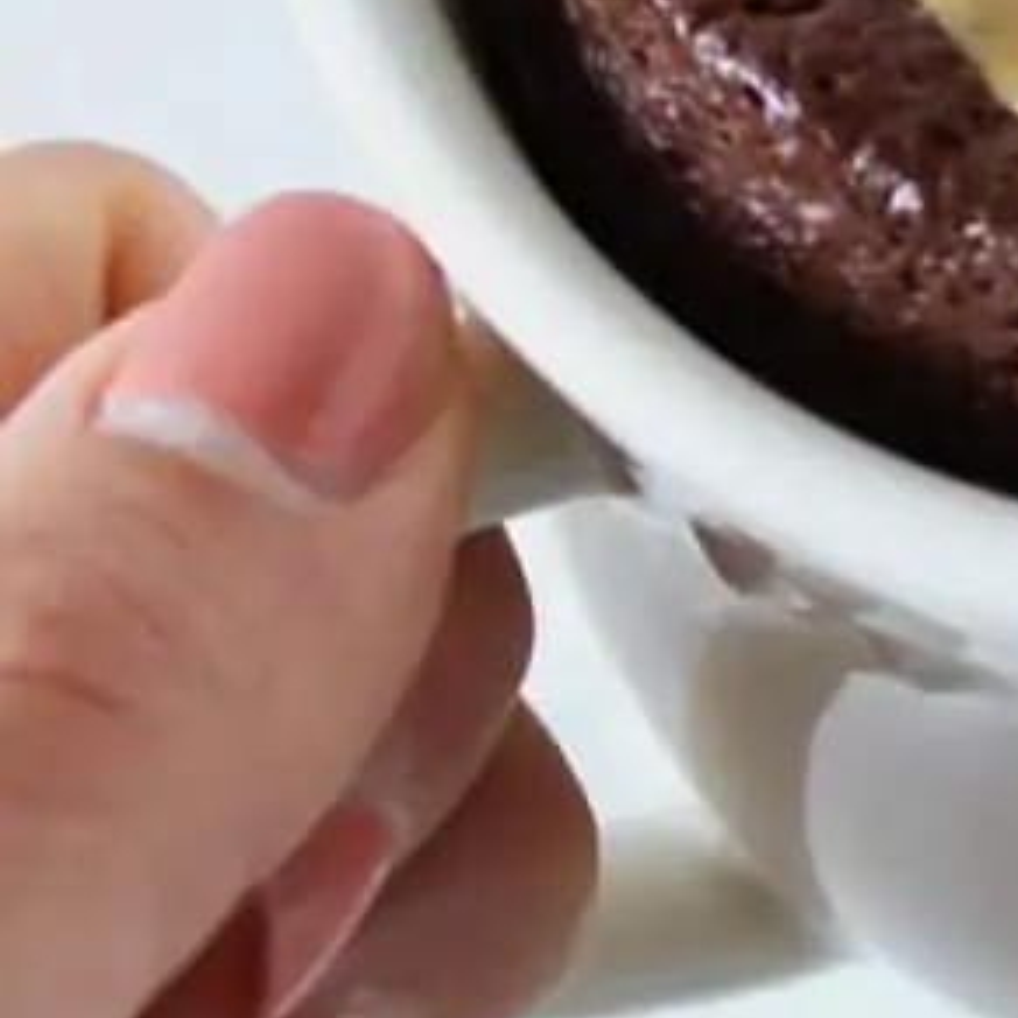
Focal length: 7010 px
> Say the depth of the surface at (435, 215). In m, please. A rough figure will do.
about 0.30 m
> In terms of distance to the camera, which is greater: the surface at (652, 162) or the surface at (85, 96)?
the surface at (85, 96)
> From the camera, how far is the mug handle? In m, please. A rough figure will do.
about 0.35 m
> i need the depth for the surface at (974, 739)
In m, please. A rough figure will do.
about 0.31 m
